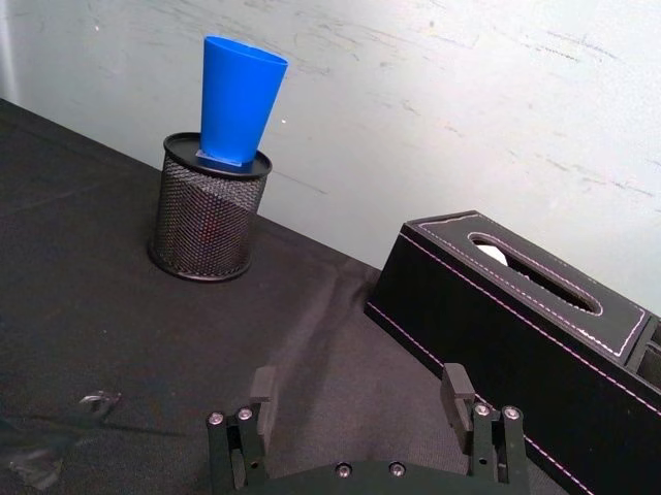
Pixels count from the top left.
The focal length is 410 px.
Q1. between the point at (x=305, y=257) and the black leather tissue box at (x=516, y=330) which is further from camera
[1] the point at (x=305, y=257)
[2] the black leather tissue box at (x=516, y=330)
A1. 1

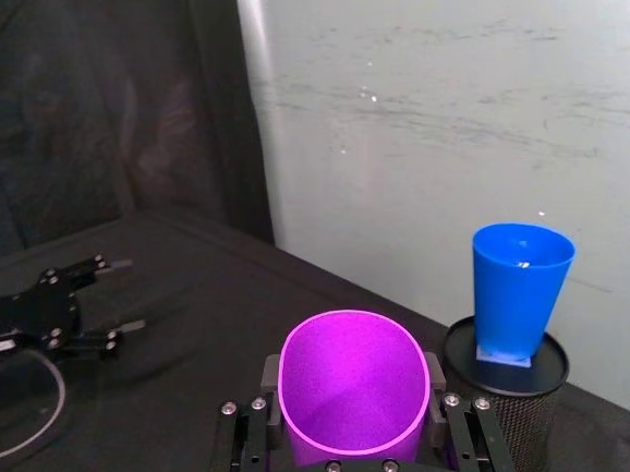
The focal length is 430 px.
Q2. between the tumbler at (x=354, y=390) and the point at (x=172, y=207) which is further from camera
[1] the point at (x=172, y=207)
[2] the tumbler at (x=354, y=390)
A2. 1

